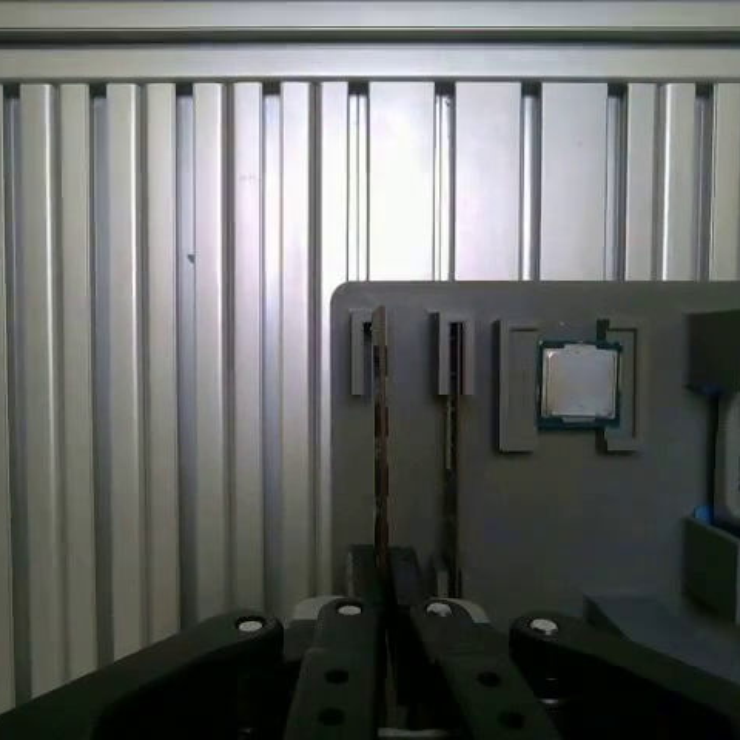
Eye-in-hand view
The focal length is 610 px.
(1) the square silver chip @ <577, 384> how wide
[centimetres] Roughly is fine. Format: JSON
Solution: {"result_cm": 3}
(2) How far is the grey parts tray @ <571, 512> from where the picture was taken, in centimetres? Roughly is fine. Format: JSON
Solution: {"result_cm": 27}
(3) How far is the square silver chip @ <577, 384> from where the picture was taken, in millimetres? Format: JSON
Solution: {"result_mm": 261}
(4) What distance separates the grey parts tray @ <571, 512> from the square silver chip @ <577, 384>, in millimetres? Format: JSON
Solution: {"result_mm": 60}
